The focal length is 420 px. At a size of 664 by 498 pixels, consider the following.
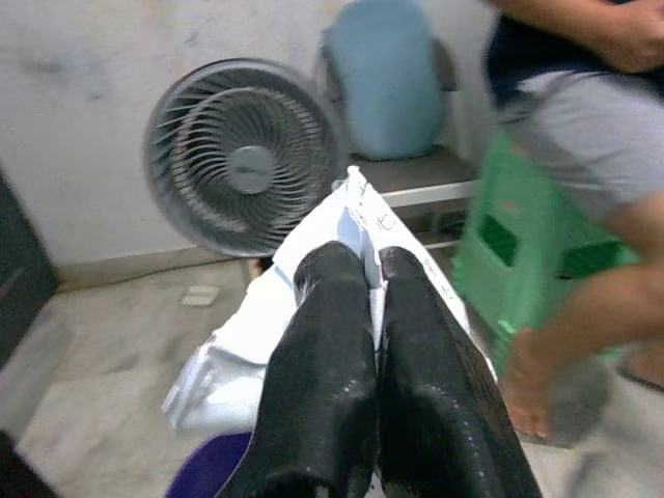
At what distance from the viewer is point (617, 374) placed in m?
0.976

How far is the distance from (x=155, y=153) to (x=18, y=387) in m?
0.978

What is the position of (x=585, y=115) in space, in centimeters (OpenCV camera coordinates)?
(38.4, -19.4, 63.6)

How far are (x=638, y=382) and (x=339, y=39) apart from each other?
1105 mm

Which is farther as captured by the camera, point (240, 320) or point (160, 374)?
point (160, 374)

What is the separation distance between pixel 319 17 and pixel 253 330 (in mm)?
1245

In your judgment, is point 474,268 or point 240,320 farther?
point 474,268

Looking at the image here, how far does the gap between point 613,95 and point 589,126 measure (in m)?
0.052

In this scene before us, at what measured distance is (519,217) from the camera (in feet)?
2.924

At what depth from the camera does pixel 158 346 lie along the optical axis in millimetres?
1176

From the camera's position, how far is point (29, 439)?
980mm

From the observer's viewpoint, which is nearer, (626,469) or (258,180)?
(258,180)

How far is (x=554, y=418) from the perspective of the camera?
90.7 cm

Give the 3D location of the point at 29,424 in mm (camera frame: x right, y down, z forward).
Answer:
(-722, 432, 1012)

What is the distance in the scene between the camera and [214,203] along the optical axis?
558 millimetres

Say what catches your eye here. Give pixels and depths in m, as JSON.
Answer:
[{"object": "crumpled white wrapper", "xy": [249, 341], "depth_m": 0.096}]

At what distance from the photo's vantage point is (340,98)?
3.886 feet

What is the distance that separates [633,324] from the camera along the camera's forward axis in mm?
630
